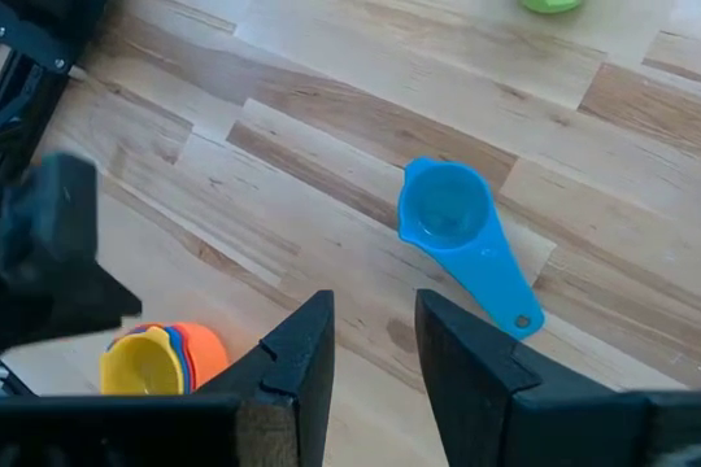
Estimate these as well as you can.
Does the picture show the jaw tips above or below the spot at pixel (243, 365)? Above
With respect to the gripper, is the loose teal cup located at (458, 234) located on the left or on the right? Right
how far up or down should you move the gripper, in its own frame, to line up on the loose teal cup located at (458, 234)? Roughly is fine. 5 centimeters down
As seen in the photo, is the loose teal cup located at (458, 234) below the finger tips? No
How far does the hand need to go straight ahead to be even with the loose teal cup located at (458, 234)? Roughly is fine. 18 centimeters
